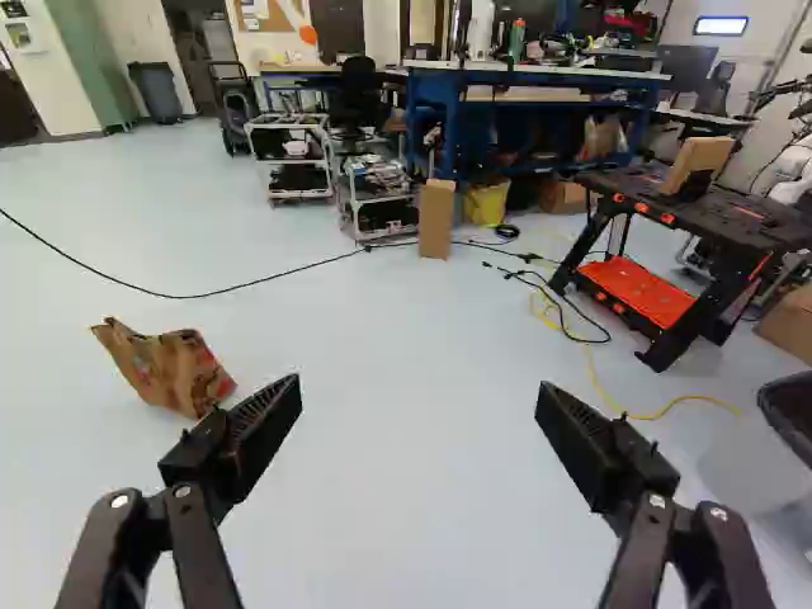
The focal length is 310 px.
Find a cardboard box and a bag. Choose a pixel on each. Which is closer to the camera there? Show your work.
Cardboard box: pixel (434, 220), depth ≈ 191.0 cm
Bag: pixel (166, 368), depth ≈ 108.1 cm
Compare the depths: 108.1 < 191.0
Closer: bag
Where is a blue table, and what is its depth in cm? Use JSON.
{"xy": [534, 102], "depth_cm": 198.2}
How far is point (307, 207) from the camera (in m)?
2.73
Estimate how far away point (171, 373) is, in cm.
108.8
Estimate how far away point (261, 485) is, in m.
0.97
